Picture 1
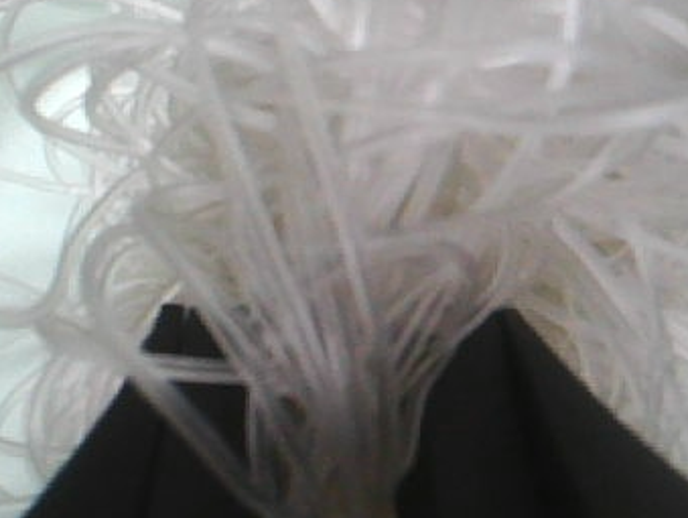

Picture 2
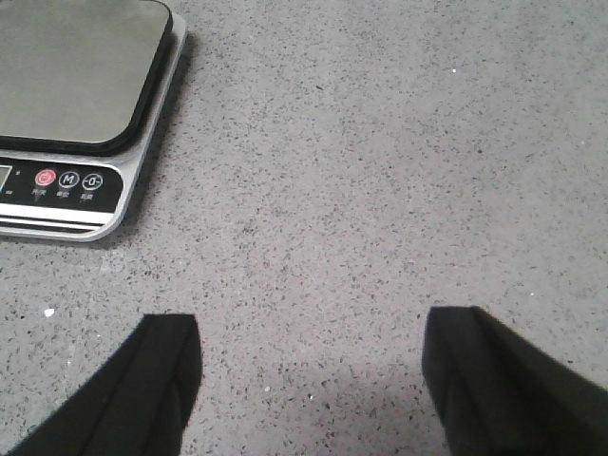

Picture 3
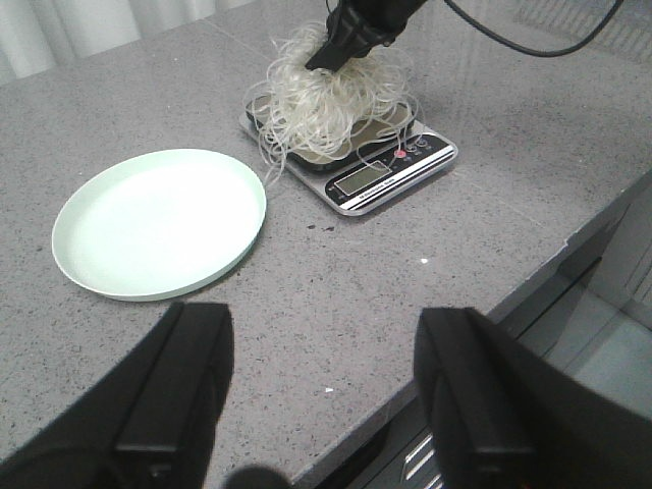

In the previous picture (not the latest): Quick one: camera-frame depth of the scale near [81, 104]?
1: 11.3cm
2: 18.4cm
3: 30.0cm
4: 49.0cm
3: 30.0cm

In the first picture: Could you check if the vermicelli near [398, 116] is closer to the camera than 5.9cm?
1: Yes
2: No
2: No

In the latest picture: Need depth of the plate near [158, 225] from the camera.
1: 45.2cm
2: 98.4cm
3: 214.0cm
1: 45.2cm

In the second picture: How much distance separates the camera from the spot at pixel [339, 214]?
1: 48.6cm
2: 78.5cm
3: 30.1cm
3: 30.1cm

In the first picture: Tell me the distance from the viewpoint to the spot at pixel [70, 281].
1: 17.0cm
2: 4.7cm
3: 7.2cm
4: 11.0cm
1: 17.0cm

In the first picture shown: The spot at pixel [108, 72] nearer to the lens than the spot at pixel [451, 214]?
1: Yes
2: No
2: No

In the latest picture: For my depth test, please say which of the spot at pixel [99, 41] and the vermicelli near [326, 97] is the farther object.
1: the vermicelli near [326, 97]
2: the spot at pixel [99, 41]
2: the spot at pixel [99, 41]

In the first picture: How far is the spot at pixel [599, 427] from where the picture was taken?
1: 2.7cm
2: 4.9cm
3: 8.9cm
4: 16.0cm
3: 8.9cm

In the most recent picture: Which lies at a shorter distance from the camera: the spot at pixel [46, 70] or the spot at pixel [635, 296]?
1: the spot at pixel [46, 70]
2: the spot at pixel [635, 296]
1: the spot at pixel [46, 70]

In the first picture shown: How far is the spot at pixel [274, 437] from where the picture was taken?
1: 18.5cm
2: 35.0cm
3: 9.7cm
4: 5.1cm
3: 9.7cm

